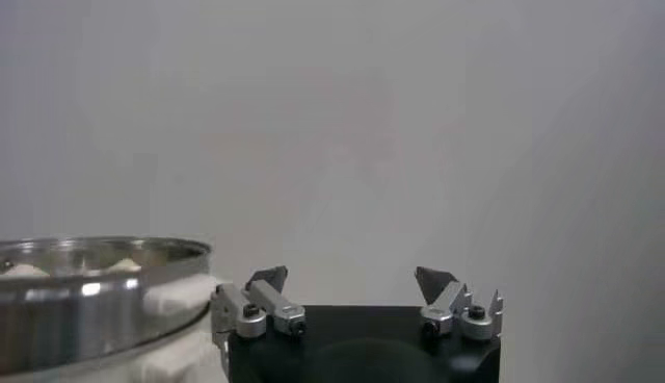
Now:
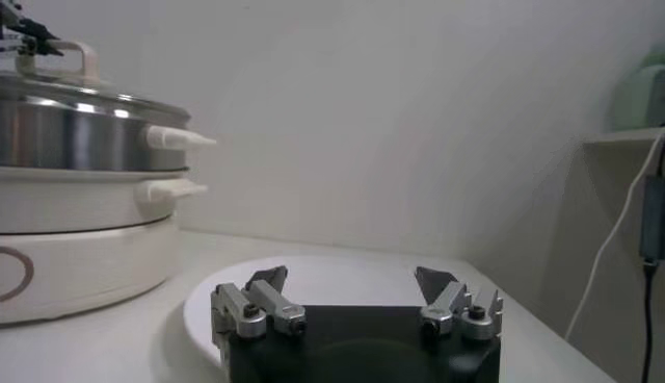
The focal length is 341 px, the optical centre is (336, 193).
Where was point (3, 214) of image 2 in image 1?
out of view
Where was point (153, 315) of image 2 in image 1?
out of view
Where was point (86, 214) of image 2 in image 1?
out of view
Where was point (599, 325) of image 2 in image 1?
out of view
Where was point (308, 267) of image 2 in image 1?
out of view
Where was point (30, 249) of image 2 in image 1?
out of view
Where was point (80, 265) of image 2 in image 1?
out of view
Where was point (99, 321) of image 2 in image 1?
out of view
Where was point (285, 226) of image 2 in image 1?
hidden
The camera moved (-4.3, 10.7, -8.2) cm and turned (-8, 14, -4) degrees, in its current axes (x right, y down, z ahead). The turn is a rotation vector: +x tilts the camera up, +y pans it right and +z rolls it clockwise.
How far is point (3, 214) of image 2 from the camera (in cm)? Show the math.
In image 1: out of view, so can't triangulate
Depth by eye ≈ 29.2 cm
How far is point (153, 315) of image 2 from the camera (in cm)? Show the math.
In image 1: out of view, so can't triangulate
Depth by eye ≈ 35.9 cm
